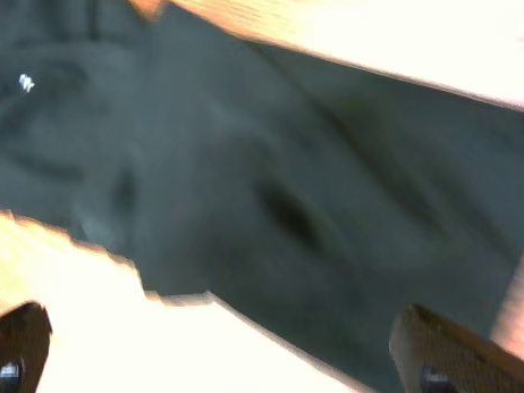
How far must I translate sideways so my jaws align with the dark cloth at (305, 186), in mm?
47 millimeters to the right to line up with the dark cloth at (305, 186).
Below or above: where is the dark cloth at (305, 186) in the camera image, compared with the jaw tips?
The dark cloth at (305, 186) appears above the jaw tips in the camera image.
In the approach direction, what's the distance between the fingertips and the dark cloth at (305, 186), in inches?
That'd be 4.5 inches.
